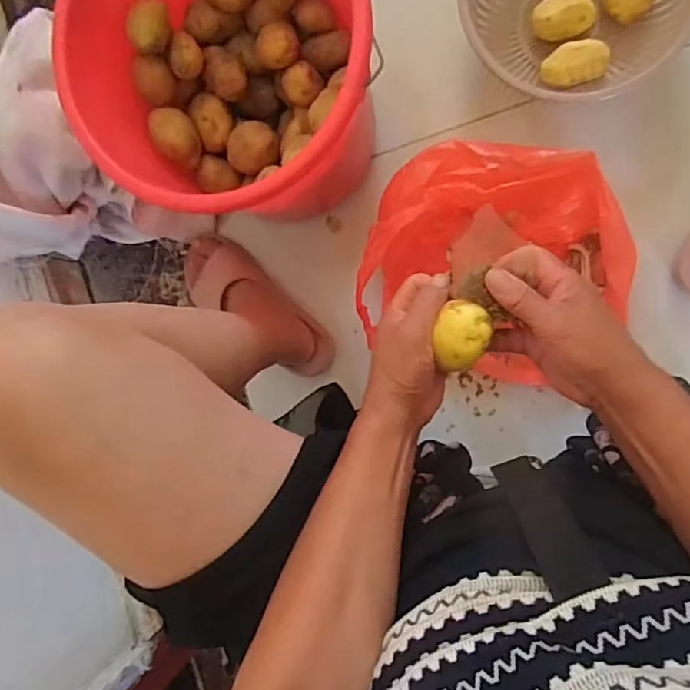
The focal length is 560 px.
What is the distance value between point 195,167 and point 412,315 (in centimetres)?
38.4

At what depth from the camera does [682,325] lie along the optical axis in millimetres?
652

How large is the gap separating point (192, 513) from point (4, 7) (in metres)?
0.85

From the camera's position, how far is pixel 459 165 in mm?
645

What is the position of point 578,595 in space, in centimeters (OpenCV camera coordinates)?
(12.0, 12.9, 27.1)

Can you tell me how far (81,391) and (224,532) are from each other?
0.405ft

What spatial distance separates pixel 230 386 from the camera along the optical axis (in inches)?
19.55

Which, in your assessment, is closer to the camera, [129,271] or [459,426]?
[459,426]

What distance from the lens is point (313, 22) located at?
624mm

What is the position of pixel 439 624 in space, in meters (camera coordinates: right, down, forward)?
(0.054, 0.160, 0.307)

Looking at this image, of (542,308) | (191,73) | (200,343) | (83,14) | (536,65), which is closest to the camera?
(542,308)

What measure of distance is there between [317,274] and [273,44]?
17.88 inches

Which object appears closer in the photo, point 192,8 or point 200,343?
point 200,343

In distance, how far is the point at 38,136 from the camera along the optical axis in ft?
2.09

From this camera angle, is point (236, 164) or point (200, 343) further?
point (236, 164)

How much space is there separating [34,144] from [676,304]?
0.76m

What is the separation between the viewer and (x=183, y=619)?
0.39m

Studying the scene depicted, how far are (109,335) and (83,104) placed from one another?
330mm

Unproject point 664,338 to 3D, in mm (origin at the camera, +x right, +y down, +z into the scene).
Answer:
(398, -7, 666)

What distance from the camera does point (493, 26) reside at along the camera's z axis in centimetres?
70.8

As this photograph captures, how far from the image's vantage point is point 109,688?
62.8 cm

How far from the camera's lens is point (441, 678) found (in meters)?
0.28

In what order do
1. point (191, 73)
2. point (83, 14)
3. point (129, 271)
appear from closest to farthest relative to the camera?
point (83, 14), point (191, 73), point (129, 271)
